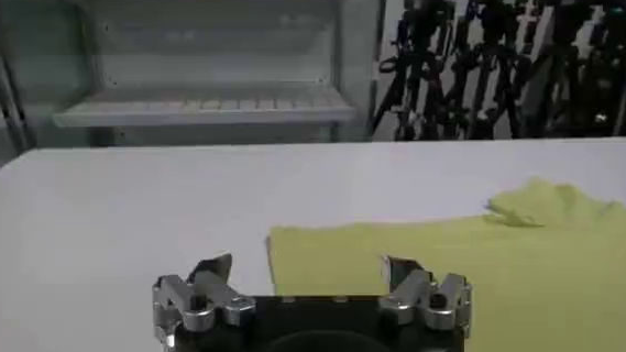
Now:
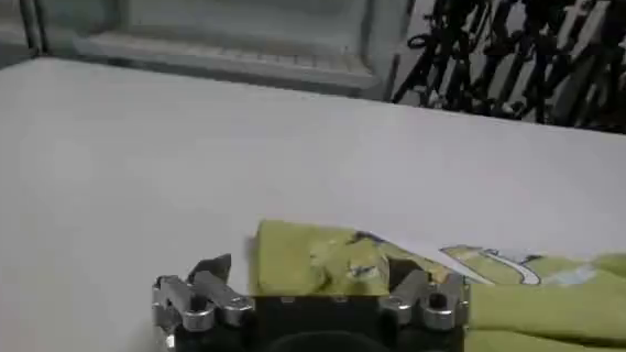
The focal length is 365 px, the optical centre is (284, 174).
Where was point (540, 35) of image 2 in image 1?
[499, 45]
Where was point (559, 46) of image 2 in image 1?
[518, 51]
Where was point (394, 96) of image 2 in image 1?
[374, 118]
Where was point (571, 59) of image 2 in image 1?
[531, 62]
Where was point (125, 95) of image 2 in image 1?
[124, 179]
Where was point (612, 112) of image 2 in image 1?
[577, 103]
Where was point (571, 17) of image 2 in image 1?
[524, 24]
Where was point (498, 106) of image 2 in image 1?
[474, 114]
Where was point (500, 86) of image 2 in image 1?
[472, 94]
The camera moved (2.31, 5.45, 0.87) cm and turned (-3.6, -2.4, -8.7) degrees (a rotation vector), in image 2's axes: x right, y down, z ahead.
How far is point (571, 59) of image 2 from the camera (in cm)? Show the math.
Same point in image 1: (531, 62)
Lens distortion: small
Corrected for the turn = (531, 62) rotated by (3.6, 2.4, 8.7) degrees = (576, 75)
Shift in y = 75 - 59 = 16 px
Pixels from centre = 75 - 174 = -99 px
Depth = (focal length * move down - pixels from centre * move ahead) / shift = (365 * 5.45 - (-99) * 0.87) / 16 = (1989.25 - (-86.13)) / 16 = 2075.38 / 16 = 129.7 cm
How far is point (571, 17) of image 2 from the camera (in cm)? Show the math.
Same point in image 1: (524, 24)
Lens distortion: small
Corrected for the turn = (524, 24) rotated by (3.6, 2.4, 8.7) degrees = (576, 33)
Shift in y = 33 - 17 = 16 px
Pixels from centre = 33 - 174 = -141 px
Depth = (focal length * move down - pixels from centre * move ahead) / shift = (365 * 5.45 - (-141) * 0.87) / 16 = (1989.25 - (-122.67)) / 16 = 2111.92 / 16 = 132.0 cm
